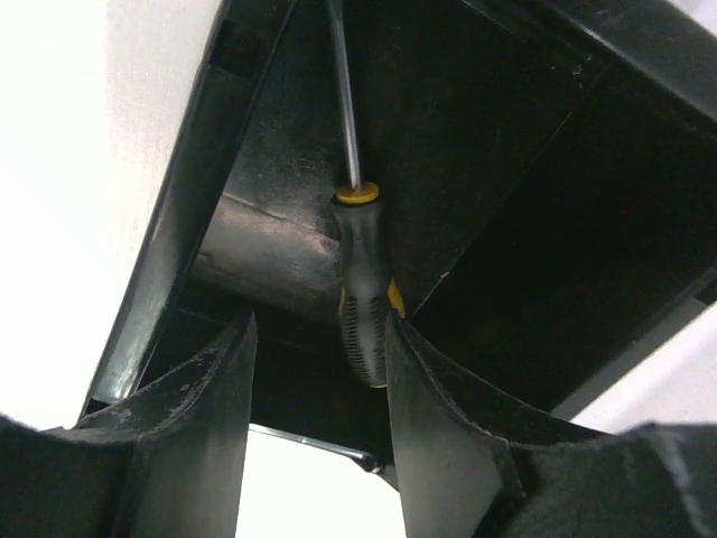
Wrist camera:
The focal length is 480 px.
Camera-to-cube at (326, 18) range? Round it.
There isn't a cube in this view.
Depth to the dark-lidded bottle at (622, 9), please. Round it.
This photo doesn't show any dark-lidded bottle.
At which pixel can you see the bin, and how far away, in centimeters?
(174, 224), 10 centimeters
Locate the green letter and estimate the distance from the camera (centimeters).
I can't tell, because I don't see any green letter.
